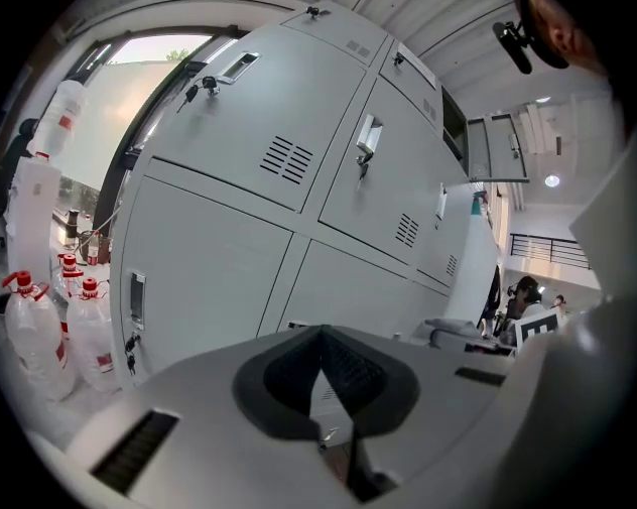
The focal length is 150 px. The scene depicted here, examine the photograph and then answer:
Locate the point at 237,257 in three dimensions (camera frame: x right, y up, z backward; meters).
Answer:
(-0.118, -0.005, -0.206)

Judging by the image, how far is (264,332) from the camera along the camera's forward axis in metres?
0.24

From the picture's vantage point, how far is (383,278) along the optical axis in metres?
0.31

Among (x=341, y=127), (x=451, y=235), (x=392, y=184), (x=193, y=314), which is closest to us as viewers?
(x=193, y=314)

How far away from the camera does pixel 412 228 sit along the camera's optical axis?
0.33m

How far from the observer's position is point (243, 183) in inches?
7.63

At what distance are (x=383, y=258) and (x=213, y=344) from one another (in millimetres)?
358

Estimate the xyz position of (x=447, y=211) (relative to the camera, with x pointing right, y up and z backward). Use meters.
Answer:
(0.398, 0.134, -0.379)

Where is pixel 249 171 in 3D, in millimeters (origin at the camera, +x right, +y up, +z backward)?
(-100, 120, -194)

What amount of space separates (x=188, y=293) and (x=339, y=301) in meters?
0.25

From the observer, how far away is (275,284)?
0.763 feet

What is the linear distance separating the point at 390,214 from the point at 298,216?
19.3 cm

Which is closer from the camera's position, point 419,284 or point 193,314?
point 193,314

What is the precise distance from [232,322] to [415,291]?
42.7cm

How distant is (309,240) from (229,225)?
12.3 cm

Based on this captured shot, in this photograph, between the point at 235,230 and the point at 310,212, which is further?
the point at 310,212

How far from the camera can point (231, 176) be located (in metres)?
0.19

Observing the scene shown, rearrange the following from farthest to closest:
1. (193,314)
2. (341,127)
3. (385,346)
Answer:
(341,127)
(193,314)
(385,346)

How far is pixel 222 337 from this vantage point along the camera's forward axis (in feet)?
0.69

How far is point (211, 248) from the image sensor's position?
0.626 feet

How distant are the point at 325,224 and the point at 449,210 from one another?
43.4cm

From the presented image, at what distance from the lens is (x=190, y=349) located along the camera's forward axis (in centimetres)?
19.1

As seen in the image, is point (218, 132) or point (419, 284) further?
point (419, 284)
